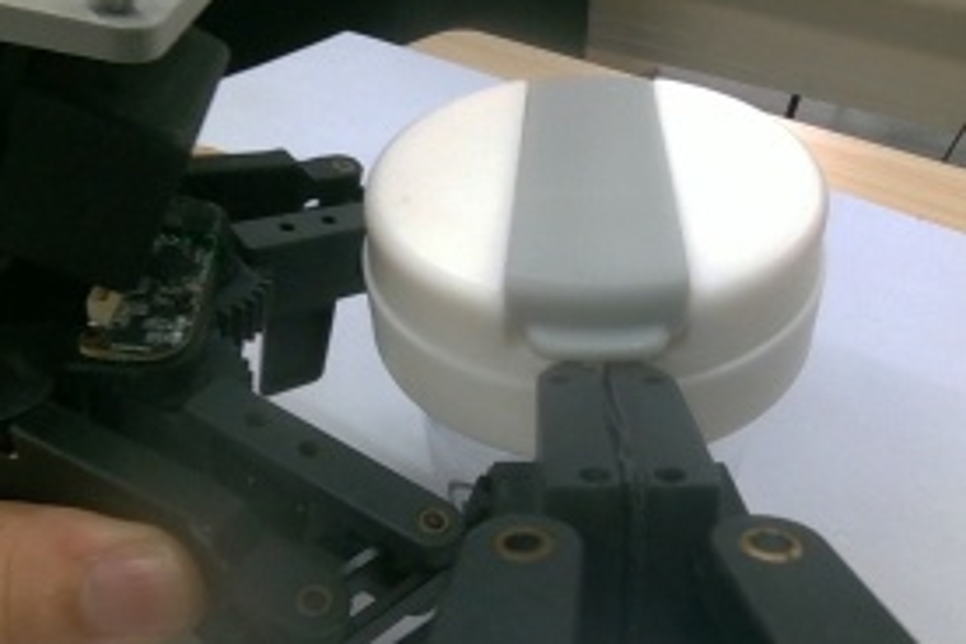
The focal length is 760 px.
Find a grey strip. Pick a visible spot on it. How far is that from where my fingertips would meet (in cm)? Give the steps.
Where the fingertips would meet: at (591, 417), depth ≈ 11.2 cm
Grey strip: at (596, 257), depth ≈ 11.2 cm
Forward = object depth - fingertip depth = 11.2 - 11.2 = 0.0 cm
Right of the fingertips ≈ 0.1 cm
Down from the fingertips ≈ -2.4 cm
Distance = sqrt(forward^2 + right^2 + down^2) = sqrt(0.0^2 + 0.1^2 + (-2.4)^2) = 2.4 cm
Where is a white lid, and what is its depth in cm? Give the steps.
Pixel: (596, 208)
Opposite edges: (369, 282), (819, 241)
Apparent span = sqrt((819 - 369)^2 + (282 - 241)^2) = 452 px
True span ≈ 7.1 cm
Depth = focal length * true span / apparent span = 760 * 7.1 / 452 = 11.9 cm
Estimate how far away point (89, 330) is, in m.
0.093
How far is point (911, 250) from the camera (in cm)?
31.0
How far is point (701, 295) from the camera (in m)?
0.109
